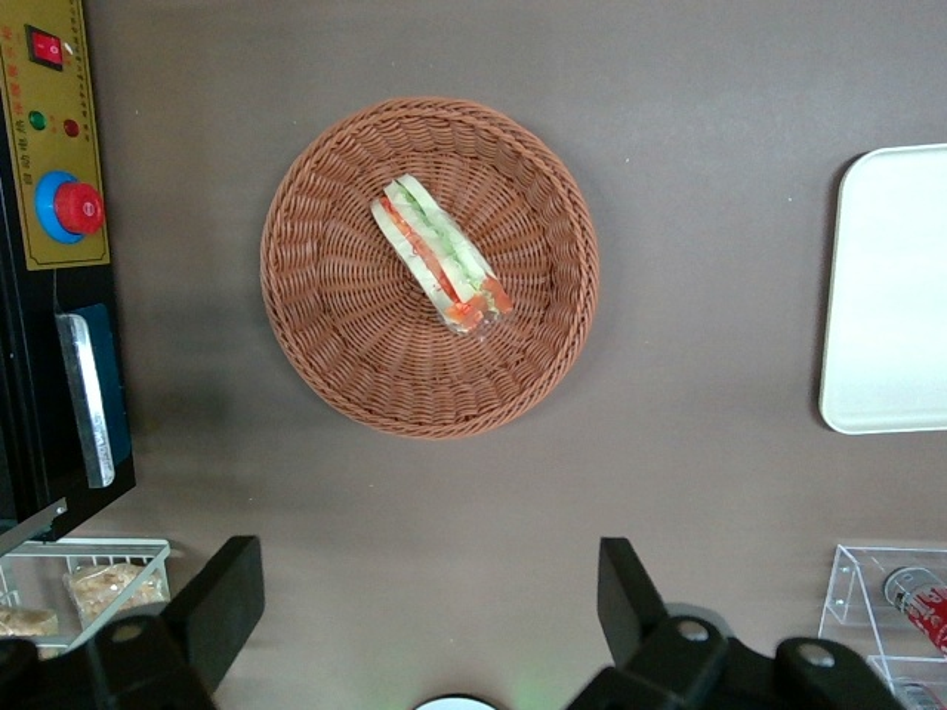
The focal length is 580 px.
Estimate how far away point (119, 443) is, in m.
0.55
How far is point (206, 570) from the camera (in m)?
0.13
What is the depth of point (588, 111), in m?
0.50
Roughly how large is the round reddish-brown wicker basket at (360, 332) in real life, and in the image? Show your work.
Physical size ~ 28.9 cm
Edges: (430, 98), (430, 437)
Apparent size = 437 - 98 = 339 px
